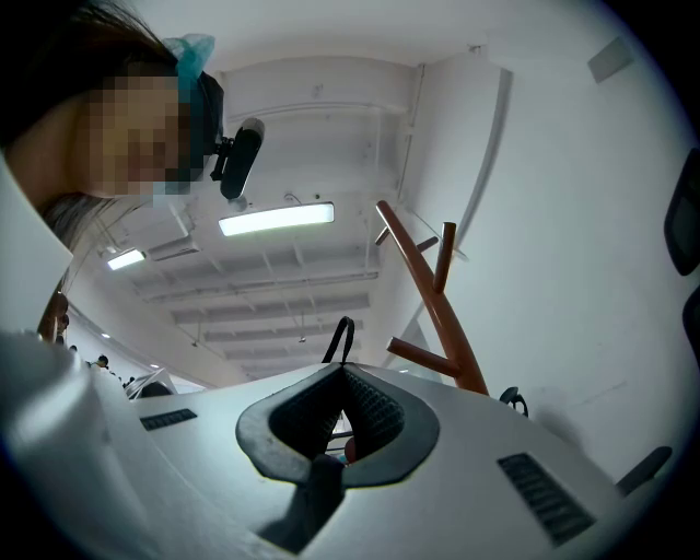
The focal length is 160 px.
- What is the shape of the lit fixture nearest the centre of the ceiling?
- It is a long, narrow rectangle.
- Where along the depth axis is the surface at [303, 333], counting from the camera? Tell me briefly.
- The surface at [303, 333] sits about 4.13 m away.
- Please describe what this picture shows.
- The picture is an upward-looking fisheye view of a white-walled room, with a person whose face is pixelated at the upper left, a brown stand with peg-like branches, lit ceiling fixtures, and a pale surface with a dark-rimmed opening in the foreground.
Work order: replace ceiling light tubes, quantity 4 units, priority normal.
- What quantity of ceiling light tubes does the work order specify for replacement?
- 4 units
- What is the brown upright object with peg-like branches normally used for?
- Hanging coats, hats or bags
